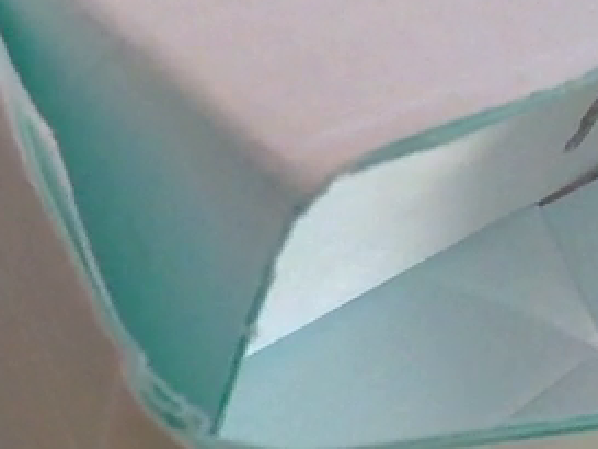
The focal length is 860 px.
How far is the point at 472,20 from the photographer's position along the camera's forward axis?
0.06m

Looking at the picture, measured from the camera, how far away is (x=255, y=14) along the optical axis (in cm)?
5.5

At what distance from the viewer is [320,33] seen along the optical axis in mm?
55

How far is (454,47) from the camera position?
0.06m

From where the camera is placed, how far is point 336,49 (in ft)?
0.18

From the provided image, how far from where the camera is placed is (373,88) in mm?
52

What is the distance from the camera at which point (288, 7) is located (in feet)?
0.19
